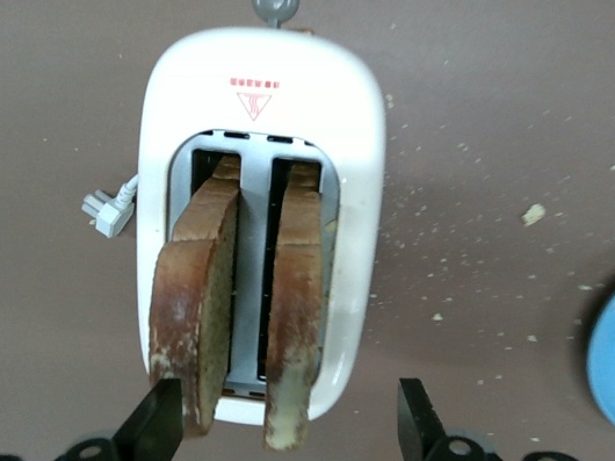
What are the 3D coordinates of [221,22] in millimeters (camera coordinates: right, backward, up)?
(-69, -358, 167)

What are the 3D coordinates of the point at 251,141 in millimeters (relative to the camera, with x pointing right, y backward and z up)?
(-28, -226, 45)

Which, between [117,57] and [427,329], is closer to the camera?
[117,57]

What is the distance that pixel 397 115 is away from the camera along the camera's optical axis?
0.366 m

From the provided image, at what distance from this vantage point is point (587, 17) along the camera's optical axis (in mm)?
335

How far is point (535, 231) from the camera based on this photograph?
0.380 m

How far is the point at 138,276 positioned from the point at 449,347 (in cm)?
29.1

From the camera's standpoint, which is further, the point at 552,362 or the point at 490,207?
the point at 552,362

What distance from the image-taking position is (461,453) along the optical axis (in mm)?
106

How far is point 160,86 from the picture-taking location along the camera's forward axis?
21.9 cm

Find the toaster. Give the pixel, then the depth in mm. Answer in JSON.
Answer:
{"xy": [262, 191], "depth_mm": 233}

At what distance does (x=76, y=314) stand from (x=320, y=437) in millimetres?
269

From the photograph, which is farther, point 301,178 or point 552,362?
point 552,362

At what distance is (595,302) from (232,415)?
1.079 feet

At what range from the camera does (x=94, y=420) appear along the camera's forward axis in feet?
1.540

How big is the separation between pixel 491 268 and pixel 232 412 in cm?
25.3

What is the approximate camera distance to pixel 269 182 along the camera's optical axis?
232 mm

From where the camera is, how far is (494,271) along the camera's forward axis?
0.392 metres
